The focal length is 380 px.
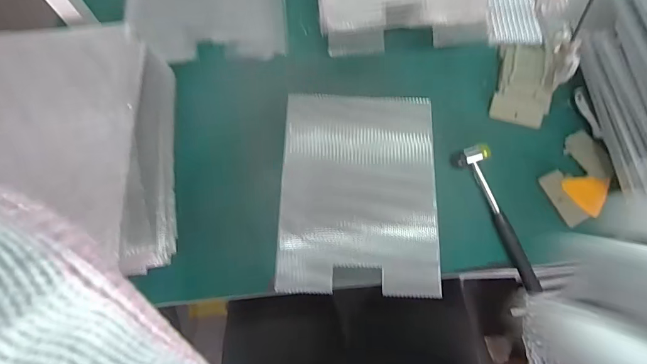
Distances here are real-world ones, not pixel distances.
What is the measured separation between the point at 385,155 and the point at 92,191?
0.42m

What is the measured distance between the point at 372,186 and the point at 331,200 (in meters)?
0.07

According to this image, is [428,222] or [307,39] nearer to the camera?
[428,222]

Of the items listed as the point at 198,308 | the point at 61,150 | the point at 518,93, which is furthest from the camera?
the point at 198,308

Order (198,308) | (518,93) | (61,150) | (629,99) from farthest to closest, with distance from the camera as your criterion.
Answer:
(198,308), (518,93), (629,99), (61,150)

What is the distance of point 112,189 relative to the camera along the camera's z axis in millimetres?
465

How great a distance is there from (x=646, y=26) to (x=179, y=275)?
77.9 centimetres

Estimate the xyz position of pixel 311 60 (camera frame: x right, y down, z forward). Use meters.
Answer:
(-0.021, -0.225, 0.710)

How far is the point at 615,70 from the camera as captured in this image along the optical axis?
0.58 meters

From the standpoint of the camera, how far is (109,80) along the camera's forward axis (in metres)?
0.51

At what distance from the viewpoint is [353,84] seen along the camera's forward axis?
0.73m

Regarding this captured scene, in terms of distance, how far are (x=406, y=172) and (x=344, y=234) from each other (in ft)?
0.46

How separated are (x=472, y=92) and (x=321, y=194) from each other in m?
0.35

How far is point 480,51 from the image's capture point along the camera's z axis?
68.4 cm

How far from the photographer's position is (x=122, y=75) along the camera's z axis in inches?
20.42

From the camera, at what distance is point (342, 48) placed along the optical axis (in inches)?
24.00

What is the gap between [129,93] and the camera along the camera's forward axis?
20.08 inches

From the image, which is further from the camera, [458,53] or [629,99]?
[458,53]

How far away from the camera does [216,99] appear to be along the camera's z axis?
671mm

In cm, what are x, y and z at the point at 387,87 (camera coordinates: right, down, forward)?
(12.4, -18.2, 73.5)

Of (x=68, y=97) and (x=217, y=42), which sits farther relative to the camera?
(x=217, y=42)

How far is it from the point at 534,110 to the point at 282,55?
452mm

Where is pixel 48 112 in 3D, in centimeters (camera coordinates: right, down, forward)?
(-35.8, -9.0, 49.7)
